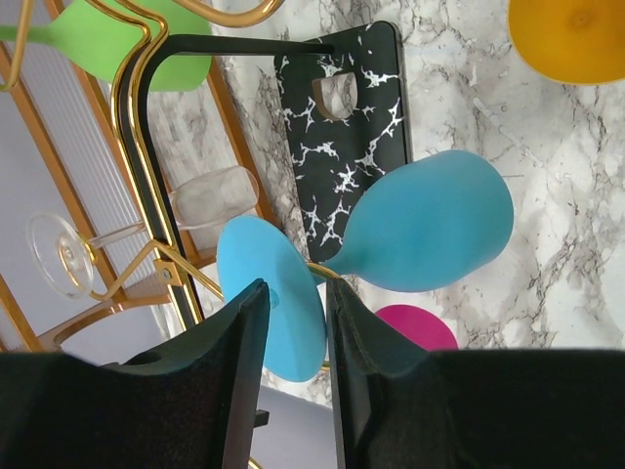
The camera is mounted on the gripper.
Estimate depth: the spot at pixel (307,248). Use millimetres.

About 520 millimeters

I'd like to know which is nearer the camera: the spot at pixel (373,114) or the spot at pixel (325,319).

The spot at pixel (325,319)

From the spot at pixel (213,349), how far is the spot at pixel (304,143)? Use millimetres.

About 388 millimeters

